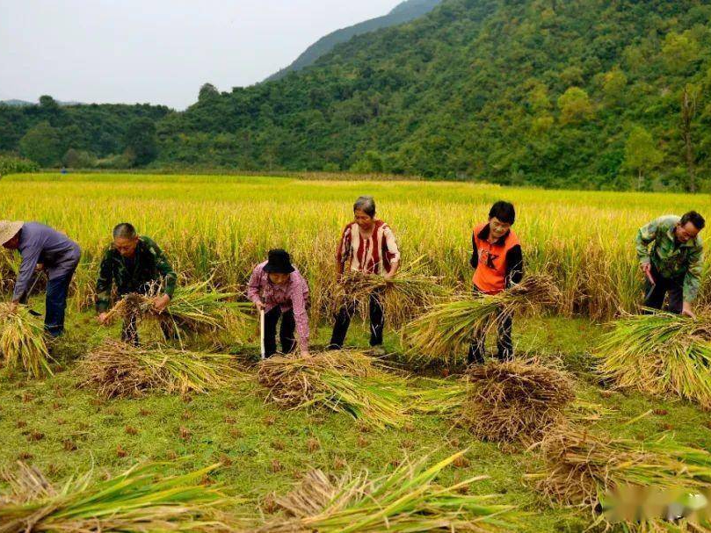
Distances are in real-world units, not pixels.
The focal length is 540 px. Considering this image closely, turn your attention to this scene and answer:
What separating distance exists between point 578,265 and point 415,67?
79.9m

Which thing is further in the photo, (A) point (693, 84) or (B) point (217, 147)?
(B) point (217, 147)

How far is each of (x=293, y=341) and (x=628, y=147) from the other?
28595 mm

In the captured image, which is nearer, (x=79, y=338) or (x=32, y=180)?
(x=79, y=338)

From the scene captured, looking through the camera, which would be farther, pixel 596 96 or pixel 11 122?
pixel 11 122

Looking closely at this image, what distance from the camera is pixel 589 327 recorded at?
17.2 feet

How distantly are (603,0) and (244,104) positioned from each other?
48.0 m

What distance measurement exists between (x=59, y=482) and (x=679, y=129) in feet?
111

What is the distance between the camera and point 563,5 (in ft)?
180

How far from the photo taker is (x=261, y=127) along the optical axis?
7386 cm

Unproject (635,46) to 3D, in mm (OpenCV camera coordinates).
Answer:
(20794, -16307, 40259)

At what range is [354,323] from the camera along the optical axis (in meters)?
5.43

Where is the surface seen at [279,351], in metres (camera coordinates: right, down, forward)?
(-0.58, 0.65, 4.10)

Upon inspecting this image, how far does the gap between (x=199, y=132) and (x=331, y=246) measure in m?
73.3

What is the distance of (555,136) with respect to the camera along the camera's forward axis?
1440 inches

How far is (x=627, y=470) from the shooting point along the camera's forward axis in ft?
7.67

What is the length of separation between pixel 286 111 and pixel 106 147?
27261 millimetres

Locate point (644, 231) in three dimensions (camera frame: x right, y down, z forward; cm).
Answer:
(226, -27, 424)

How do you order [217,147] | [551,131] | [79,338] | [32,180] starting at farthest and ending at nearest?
[217,147], [551,131], [32,180], [79,338]

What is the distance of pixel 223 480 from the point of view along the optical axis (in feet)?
8.16

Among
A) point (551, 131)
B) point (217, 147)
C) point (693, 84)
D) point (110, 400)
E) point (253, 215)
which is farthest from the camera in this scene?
point (217, 147)

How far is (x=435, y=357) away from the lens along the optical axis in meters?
4.39

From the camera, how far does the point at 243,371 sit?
4050 mm
